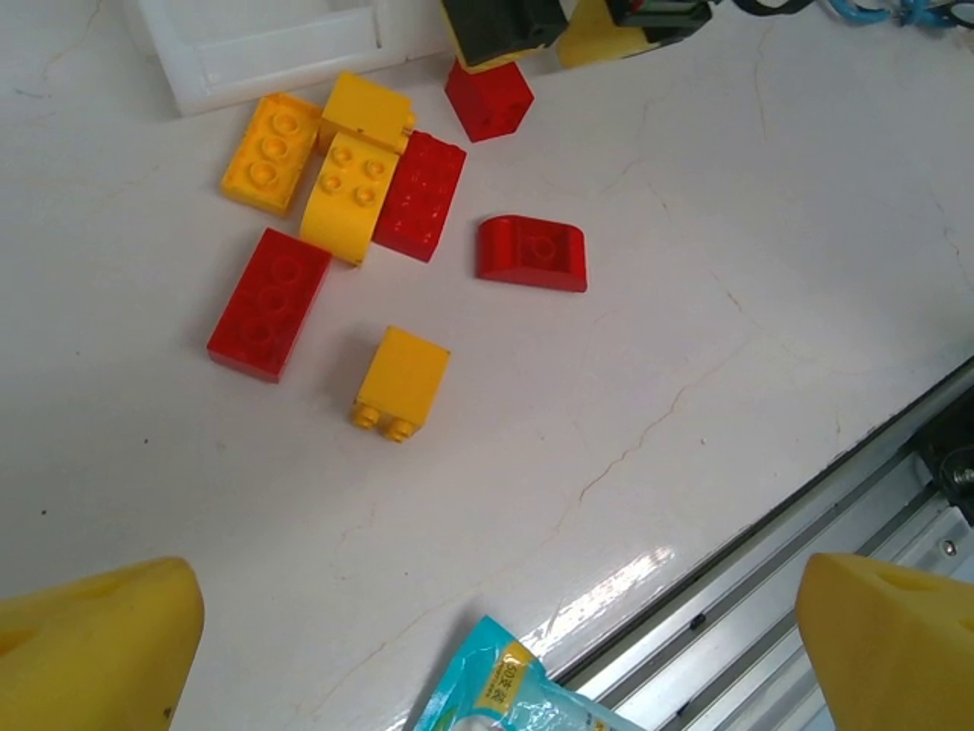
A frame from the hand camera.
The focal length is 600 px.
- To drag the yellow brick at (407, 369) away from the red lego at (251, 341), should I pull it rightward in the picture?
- yes
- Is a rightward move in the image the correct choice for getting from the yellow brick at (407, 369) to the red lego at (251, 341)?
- no
